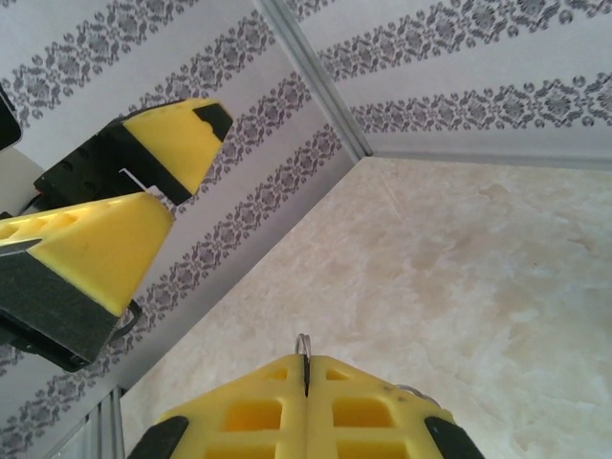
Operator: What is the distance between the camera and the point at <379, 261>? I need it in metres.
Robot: 0.566 metres
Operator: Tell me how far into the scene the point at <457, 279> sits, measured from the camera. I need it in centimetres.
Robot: 45.8 centimetres
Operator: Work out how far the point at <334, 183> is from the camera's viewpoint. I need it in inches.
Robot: 34.9 inches
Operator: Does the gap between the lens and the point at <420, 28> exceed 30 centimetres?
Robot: Yes
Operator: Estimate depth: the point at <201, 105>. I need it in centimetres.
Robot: 20.9 centimetres
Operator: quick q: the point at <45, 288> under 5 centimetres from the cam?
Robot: No
